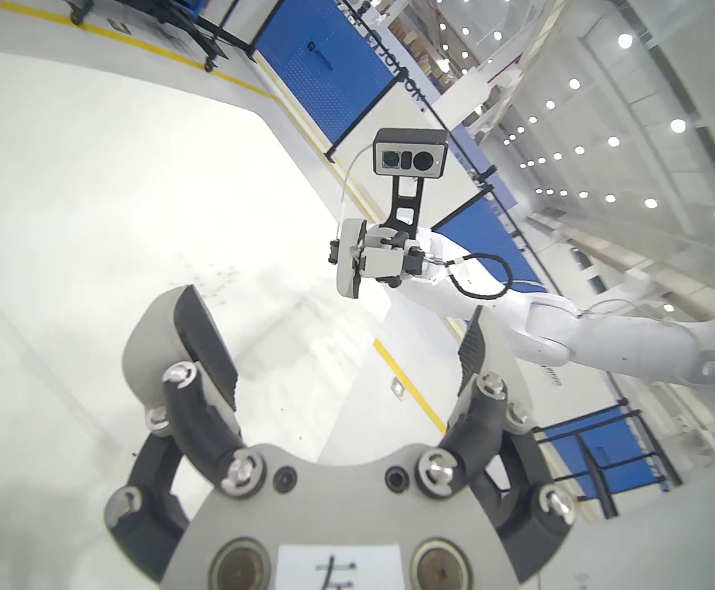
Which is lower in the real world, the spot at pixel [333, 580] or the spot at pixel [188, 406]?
spot at pixel [188, 406]
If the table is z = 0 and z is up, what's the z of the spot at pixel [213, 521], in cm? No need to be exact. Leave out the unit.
20
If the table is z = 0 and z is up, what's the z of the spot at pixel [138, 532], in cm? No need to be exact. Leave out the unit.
18
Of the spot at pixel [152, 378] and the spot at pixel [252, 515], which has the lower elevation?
spot at pixel [152, 378]
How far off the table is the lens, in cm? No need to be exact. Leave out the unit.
27
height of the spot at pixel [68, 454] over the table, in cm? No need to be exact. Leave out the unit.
0
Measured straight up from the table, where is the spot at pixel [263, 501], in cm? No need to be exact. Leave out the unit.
21
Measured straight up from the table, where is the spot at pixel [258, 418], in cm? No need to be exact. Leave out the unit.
0
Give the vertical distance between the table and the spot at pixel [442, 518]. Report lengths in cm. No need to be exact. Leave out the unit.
24
